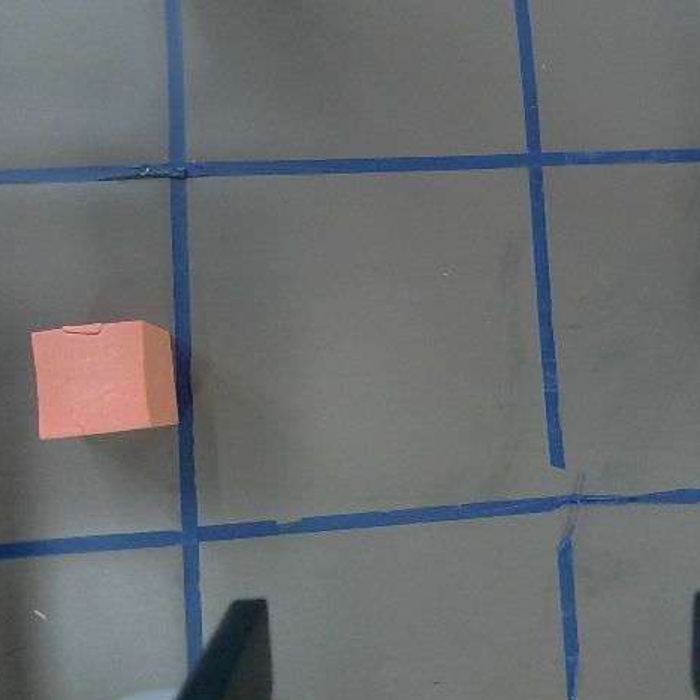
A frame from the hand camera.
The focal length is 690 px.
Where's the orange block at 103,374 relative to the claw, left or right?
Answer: left
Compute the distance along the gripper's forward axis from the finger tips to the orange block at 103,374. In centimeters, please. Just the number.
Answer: 22.8
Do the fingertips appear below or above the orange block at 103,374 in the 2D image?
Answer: below
